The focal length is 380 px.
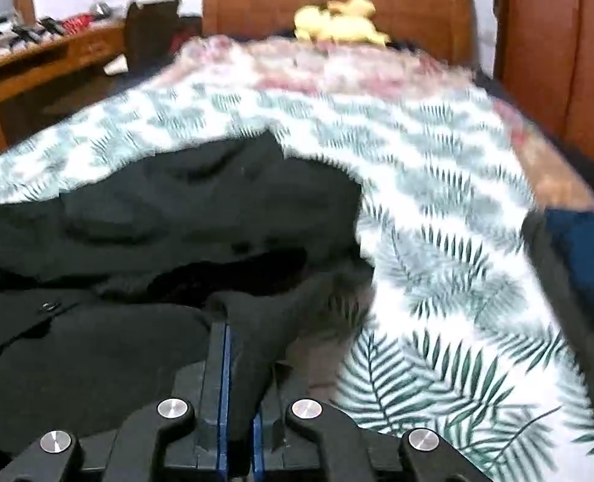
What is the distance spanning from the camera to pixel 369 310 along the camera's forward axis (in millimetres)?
377

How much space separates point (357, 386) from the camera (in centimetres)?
30.3

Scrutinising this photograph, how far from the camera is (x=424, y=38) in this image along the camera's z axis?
5.948 feet

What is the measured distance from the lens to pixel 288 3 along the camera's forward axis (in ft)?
6.206

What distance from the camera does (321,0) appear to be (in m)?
1.847

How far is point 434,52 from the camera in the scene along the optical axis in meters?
1.832
